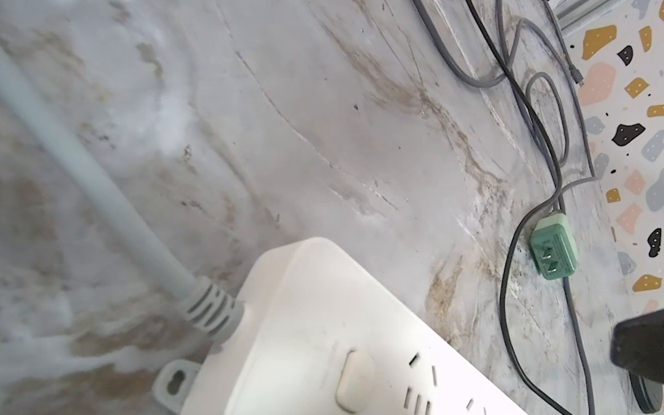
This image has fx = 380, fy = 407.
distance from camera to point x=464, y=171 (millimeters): 268
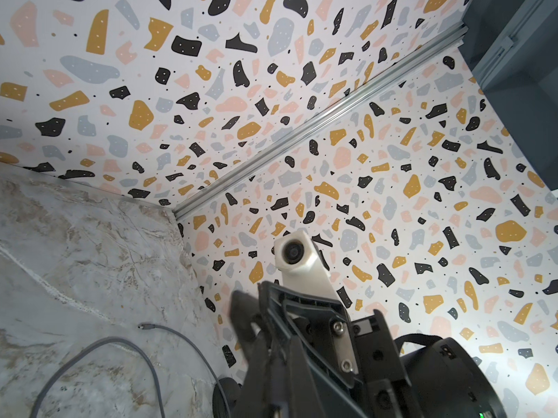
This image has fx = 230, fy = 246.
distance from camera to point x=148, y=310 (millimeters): 460
